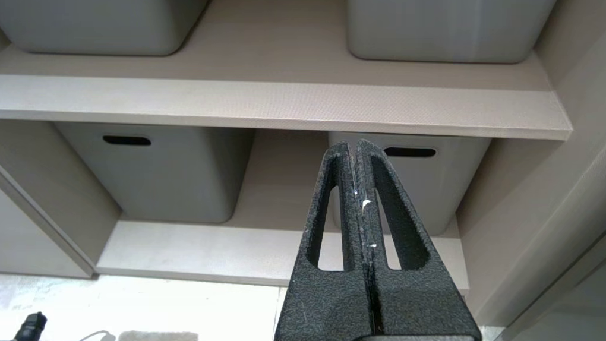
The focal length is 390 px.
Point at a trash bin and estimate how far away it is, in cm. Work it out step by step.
Position in the image: (448, 6)
Edge pixels: (347, 6), (552, 6)
Apparent size = 552 - 347 = 205 px
Physical size ≈ 22.2 cm
Distance from the camera = focal length * physical size / apparent size = 390 * 22.2 / 205 = 42.2 cm
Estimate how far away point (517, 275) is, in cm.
56.3
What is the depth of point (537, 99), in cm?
43.9
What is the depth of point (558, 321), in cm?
44.7
